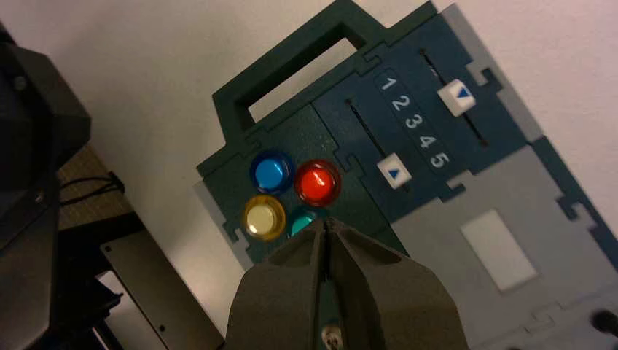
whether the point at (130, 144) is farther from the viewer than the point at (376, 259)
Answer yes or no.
yes
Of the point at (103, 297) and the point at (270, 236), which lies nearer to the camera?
point at (270, 236)
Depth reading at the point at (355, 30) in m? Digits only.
0.203
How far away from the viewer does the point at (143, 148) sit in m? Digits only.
0.340
